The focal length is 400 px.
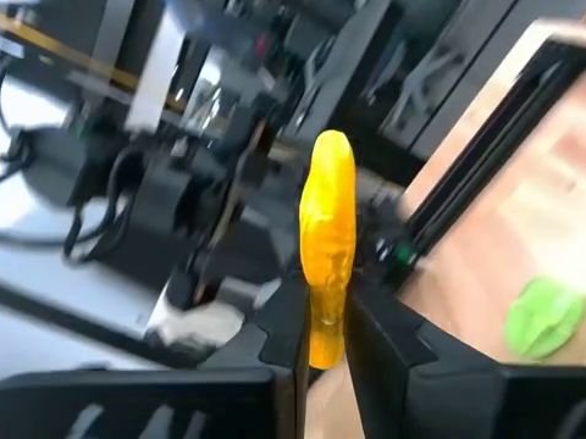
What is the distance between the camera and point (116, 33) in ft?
10.11

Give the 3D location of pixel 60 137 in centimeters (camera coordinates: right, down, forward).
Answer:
(-18.4, -6.5, 31.0)

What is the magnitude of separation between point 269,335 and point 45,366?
364.8 centimetres

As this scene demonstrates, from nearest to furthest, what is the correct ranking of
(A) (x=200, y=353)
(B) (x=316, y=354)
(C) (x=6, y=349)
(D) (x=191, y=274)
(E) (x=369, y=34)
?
(B) (x=316, y=354) < (D) (x=191, y=274) < (A) (x=200, y=353) < (E) (x=369, y=34) < (C) (x=6, y=349)

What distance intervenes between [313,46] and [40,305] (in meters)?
1.30

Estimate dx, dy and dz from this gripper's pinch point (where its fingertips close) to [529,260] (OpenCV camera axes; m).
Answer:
(0.238, 0.024, 0.306)

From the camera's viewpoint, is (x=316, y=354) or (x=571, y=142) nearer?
(x=316, y=354)

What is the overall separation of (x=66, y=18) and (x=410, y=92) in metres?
2.70

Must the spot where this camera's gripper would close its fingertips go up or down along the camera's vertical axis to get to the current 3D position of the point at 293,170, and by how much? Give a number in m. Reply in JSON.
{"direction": "up", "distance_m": 0.064}

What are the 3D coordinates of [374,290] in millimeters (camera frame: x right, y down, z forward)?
(19, 16, 91)

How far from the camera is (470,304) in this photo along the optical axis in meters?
0.46

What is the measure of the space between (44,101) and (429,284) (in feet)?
12.10

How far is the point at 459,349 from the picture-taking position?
0.211ft

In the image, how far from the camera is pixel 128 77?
321.8 centimetres

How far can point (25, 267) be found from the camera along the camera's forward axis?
297.9cm

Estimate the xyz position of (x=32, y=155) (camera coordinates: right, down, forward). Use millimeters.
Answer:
(-206, -51, 310)

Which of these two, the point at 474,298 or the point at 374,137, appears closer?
the point at 474,298

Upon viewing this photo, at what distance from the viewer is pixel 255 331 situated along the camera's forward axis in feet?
0.23

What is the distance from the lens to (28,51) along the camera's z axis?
3051 millimetres

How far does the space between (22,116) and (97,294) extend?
5.335 ft

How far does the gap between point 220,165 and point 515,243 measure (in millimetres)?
335

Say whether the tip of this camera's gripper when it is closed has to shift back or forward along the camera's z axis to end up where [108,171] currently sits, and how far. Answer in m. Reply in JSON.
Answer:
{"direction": "forward", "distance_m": 0.207}

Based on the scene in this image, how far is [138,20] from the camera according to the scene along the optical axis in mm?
3073

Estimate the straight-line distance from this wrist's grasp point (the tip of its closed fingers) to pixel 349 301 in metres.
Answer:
0.02

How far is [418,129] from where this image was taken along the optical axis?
2.75m

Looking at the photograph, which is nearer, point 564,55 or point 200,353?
point 564,55

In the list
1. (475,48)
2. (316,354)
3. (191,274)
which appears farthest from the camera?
(475,48)
